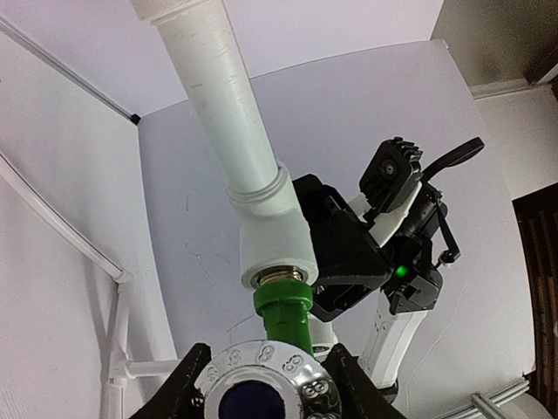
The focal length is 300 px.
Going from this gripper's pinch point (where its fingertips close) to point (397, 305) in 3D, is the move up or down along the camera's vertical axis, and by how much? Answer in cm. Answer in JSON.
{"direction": "down", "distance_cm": 7.0}

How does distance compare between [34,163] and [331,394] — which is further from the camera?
[34,163]

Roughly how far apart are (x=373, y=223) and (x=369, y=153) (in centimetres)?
50.1

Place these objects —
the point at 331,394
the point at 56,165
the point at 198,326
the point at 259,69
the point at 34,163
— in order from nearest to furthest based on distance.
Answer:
the point at 331,394, the point at 34,163, the point at 56,165, the point at 198,326, the point at 259,69

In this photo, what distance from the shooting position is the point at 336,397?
6.6 centimetres

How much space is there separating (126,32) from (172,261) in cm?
56.3

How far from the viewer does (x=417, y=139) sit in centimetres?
69.0

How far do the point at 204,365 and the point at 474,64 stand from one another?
58.14 inches

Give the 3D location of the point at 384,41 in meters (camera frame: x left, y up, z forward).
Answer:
(-0.323, 0.463, 0.719)

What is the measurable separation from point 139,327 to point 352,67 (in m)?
0.843

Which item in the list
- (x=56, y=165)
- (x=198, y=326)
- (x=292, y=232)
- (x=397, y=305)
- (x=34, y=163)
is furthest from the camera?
(x=198, y=326)

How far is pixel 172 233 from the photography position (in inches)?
29.57

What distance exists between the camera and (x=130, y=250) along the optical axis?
61.8cm

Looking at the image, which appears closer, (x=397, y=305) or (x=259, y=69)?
(x=397, y=305)

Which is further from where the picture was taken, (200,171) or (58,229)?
(200,171)

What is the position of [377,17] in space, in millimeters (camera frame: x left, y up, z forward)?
(-267, 470, 613)

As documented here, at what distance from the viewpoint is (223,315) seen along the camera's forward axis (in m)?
0.700

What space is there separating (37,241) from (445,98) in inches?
38.30

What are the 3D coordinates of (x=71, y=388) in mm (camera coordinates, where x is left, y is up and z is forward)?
(308, -283, 324)

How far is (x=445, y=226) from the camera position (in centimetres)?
27.9

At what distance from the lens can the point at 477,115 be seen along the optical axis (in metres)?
0.667

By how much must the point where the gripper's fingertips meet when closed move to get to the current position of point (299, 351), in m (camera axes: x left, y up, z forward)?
(-0.007, 0.012, -0.020)

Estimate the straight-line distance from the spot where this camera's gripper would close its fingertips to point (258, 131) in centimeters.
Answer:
8.5

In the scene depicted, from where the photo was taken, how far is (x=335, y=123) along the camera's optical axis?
0.728 m

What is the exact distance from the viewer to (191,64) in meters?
0.091

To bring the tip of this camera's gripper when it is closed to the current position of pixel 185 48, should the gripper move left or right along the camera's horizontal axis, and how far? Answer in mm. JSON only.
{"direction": "left", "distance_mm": 29}

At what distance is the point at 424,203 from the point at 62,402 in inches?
21.69
